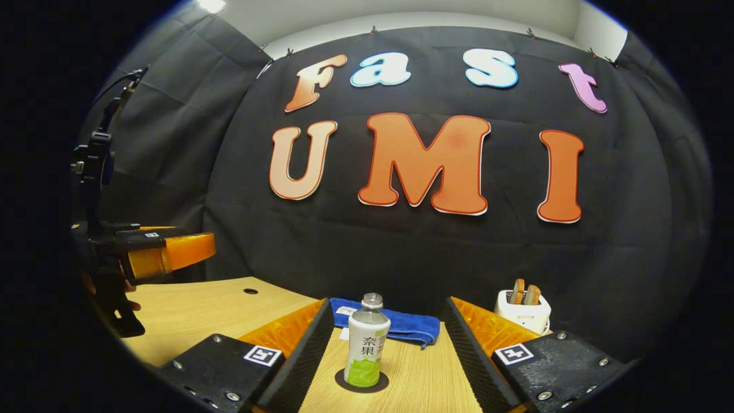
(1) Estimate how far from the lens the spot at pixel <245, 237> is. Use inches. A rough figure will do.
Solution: Around 32 in.
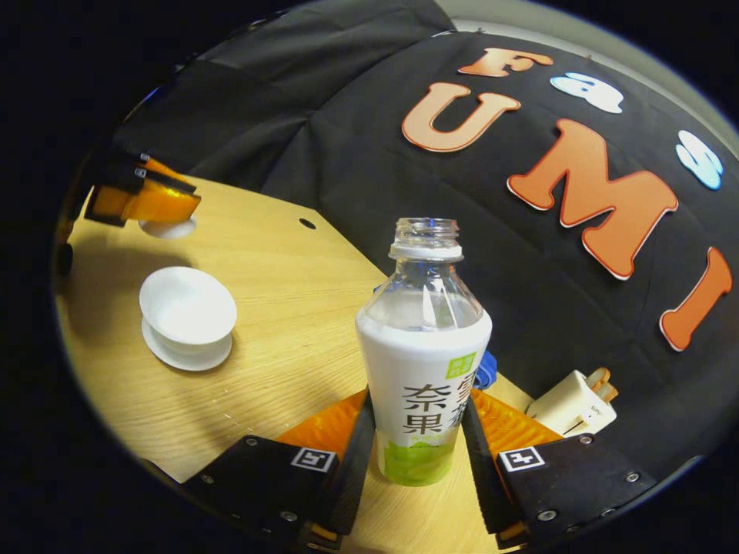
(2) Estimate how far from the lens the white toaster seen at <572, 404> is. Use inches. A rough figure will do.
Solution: Around 9 in.
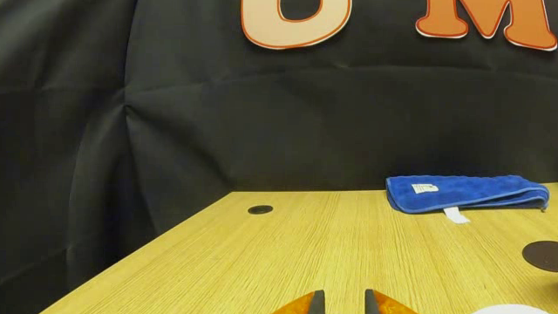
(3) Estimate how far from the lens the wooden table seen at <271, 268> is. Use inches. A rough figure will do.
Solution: Around 14 in.
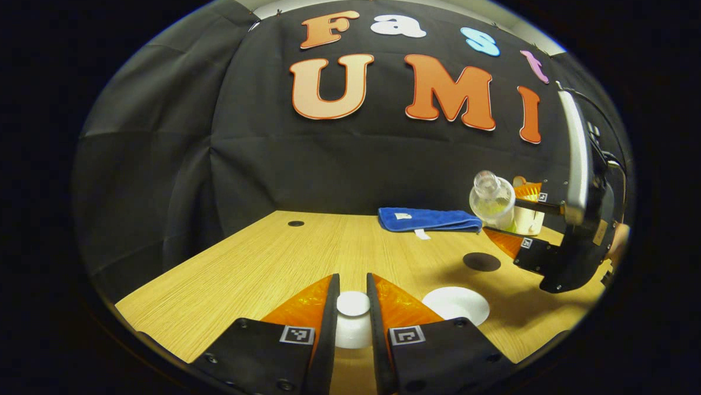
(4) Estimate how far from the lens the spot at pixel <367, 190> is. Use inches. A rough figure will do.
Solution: Around 27 in.
